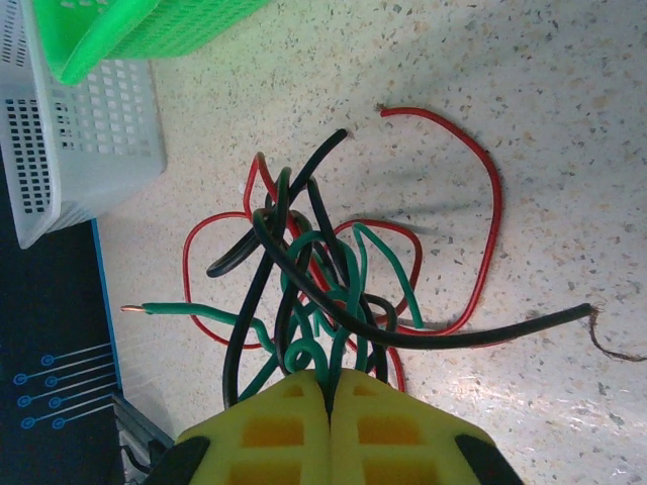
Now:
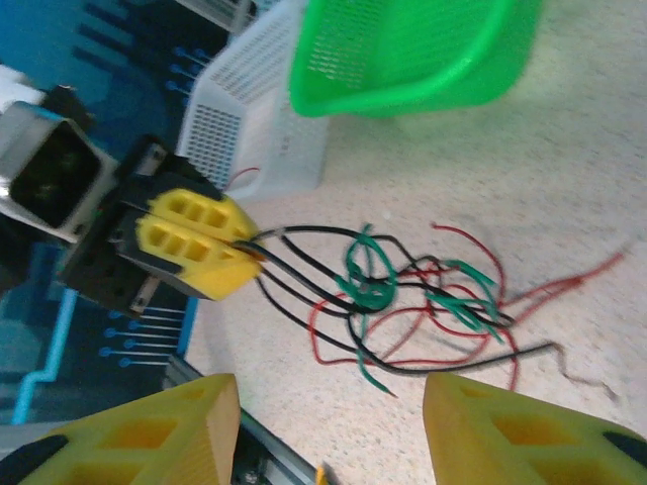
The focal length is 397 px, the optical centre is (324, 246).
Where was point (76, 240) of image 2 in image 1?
moved
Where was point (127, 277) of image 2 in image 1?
moved
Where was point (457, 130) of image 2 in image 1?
[281, 37]
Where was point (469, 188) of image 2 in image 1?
[318, 122]
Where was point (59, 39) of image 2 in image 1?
out of view
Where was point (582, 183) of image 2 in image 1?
[463, 67]
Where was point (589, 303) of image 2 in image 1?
[520, 270]
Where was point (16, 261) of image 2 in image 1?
moved
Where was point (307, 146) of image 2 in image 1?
[124, 120]
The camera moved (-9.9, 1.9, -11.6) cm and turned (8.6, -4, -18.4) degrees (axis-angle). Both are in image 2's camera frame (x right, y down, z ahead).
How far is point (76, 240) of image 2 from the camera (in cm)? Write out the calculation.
In image 1: it moved, so can't triangulate
Estimated depth ≈ 20.6 cm
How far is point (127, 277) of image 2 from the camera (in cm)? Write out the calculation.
In image 1: it moved, so can't triangulate
Estimated depth ≈ 22.6 cm
